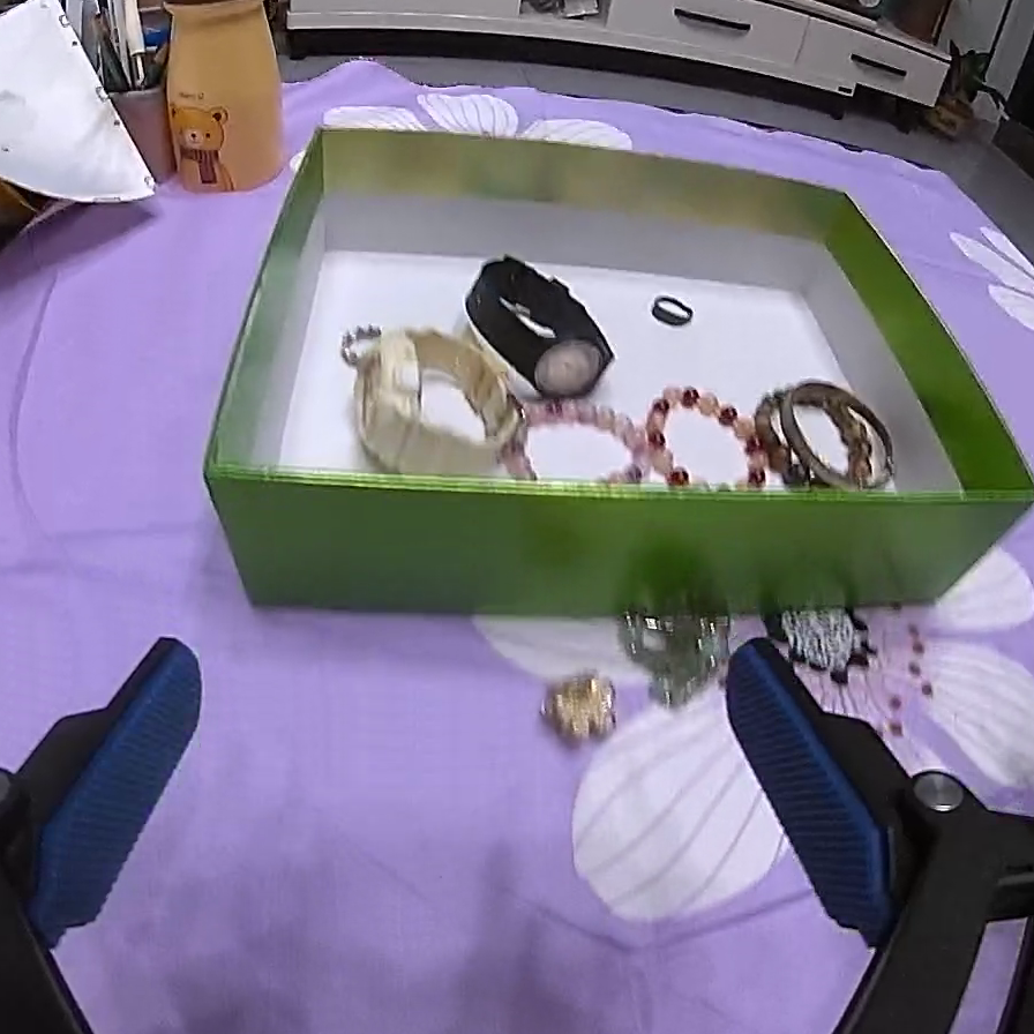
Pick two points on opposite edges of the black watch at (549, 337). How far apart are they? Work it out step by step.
Real span: about 7.0 cm
Edge pixels: (480, 271), (597, 383)
Span in pixels = sqrt((597 - 480)^2 + (383 - 271)^2) = 162 px
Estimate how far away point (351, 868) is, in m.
0.174
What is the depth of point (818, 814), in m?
0.073
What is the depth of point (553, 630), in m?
0.229
